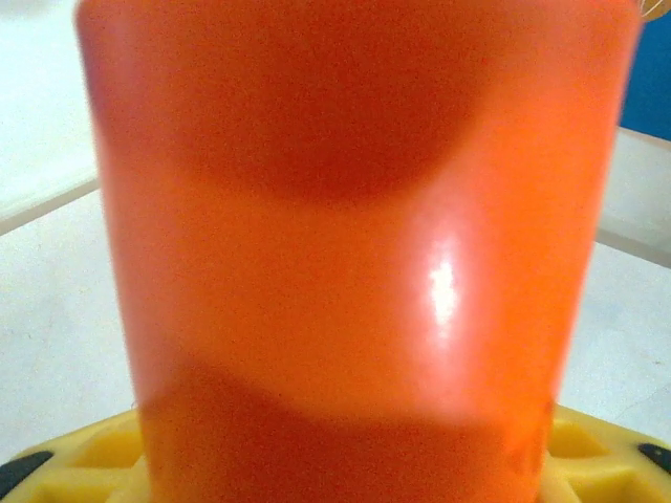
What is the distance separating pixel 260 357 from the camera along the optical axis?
4.8 cm

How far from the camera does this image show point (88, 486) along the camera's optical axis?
54mm

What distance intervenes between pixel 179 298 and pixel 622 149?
602 millimetres

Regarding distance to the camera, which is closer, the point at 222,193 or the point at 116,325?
the point at 222,193

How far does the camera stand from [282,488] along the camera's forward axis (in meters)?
0.050

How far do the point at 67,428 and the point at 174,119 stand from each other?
0.296 m

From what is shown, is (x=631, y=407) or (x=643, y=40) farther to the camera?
(x=643, y=40)

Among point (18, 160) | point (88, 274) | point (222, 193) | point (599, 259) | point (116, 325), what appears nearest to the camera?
point (222, 193)

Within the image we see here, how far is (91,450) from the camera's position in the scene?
0.063 m

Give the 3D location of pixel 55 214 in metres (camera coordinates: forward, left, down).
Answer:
(0.414, 0.285, -0.037)

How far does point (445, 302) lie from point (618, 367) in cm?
41.0

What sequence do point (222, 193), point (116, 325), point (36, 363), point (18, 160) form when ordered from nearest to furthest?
1. point (222, 193)
2. point (36, 363)
3. point (116, 325)
4. point (18, 160)

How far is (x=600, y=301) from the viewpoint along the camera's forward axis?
431 mm

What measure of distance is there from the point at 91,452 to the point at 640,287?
0.550 meters

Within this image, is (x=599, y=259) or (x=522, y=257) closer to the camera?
(x=522, y=257)

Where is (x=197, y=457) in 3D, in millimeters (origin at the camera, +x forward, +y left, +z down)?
(52, 18, 26)

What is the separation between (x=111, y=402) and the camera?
0.280 m

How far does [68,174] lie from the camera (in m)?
0.438

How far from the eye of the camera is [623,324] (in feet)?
1.344

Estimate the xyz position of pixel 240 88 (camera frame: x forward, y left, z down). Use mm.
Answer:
(44, 10, -17)

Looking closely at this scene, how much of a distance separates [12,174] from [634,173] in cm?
69.2

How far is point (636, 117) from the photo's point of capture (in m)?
0.483

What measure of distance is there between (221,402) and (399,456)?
0.023m
